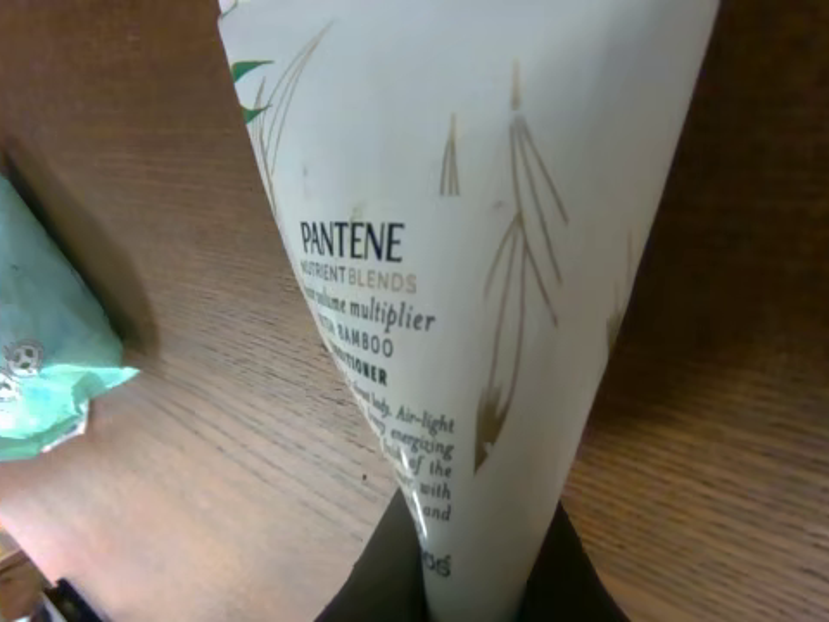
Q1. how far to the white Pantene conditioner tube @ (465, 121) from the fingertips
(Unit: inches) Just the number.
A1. 2.6

